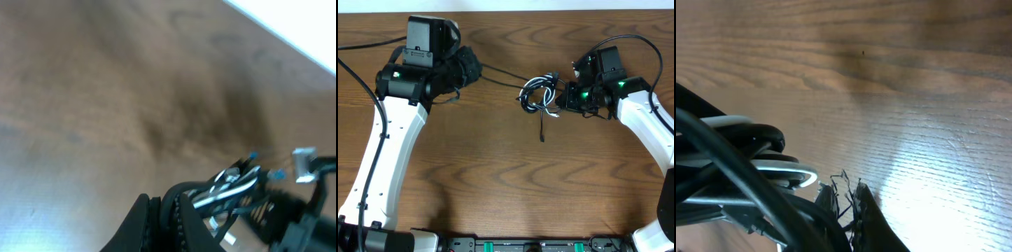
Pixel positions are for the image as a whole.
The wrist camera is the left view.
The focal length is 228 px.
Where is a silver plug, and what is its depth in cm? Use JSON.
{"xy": [304, 162], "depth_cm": 26.7}
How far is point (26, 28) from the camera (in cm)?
29.4
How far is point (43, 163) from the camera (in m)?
0.30
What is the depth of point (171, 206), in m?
0.09
